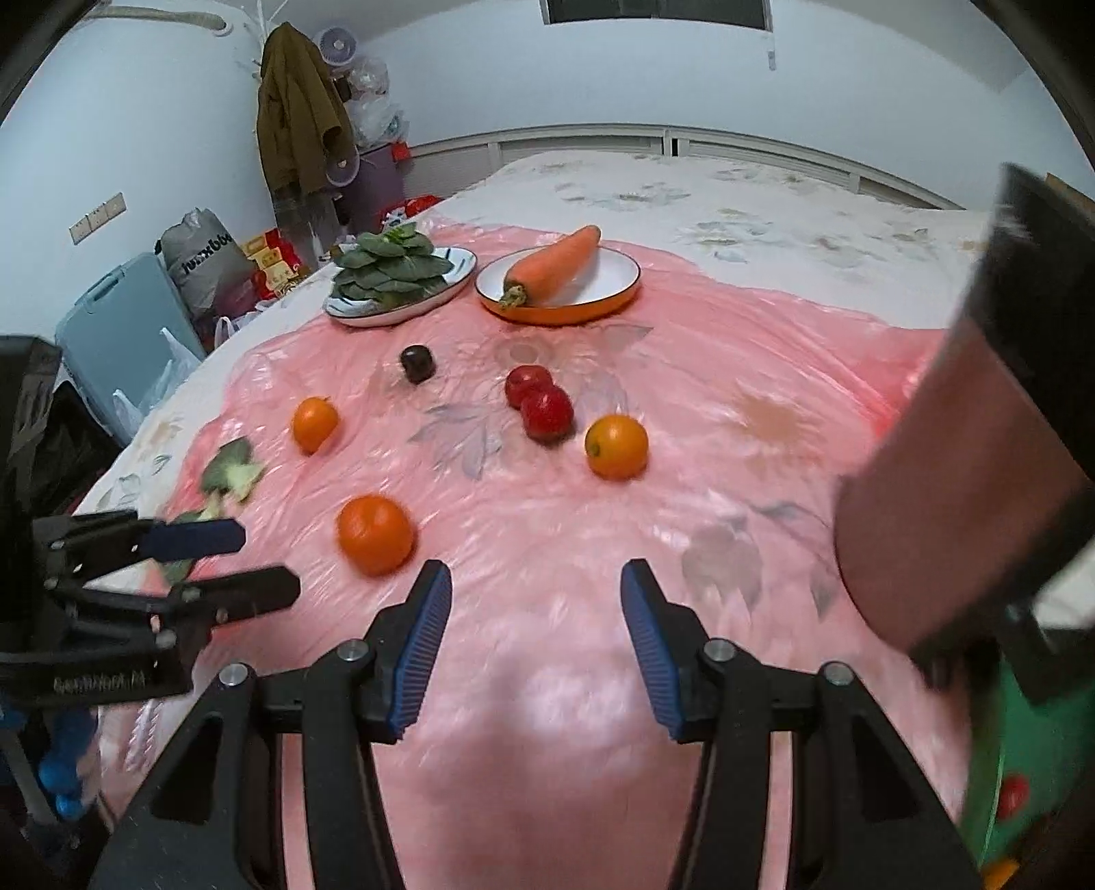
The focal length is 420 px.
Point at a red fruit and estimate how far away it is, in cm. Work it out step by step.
Pixel: (526, 378)
Edges: (506, 396), (544, 367)
Apparent span = √((544 − 506)² + (396 − 367)²) = 48 px
True span ≈ 3.3 cm
Distance = focal length × true span / apparent span = 420 × 3.3 / 48 = 28.9 cm
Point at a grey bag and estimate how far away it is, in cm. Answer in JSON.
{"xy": [207, 263], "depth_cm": 99.3}
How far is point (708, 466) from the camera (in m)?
0.241
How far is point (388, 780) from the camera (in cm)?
13.6
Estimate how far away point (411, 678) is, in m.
0.076
